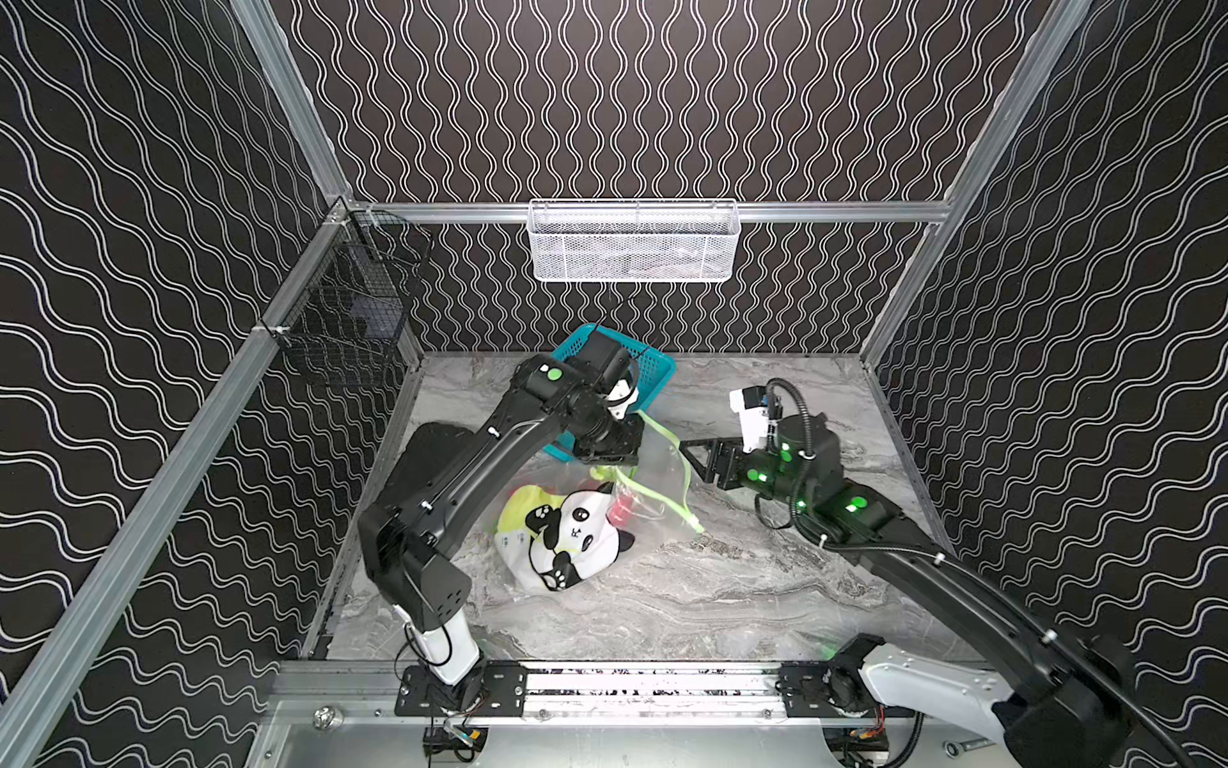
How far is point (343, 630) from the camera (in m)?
0.825
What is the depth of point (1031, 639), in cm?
42.6
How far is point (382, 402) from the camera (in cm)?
113.3
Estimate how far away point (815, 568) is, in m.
0.890
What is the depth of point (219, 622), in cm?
65.8
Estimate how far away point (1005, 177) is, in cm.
83.4
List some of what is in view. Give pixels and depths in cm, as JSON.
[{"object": "silver base rail", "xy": [579, 715], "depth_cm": 74.8}, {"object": "black wire mesh basket", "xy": [345, 312], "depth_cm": 96.6}, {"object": "white wire mesh basket", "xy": [587, 240], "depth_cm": 104.2}]
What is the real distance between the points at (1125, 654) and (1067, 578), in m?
0.371
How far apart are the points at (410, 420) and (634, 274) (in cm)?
62.6
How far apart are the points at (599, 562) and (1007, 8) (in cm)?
105.7
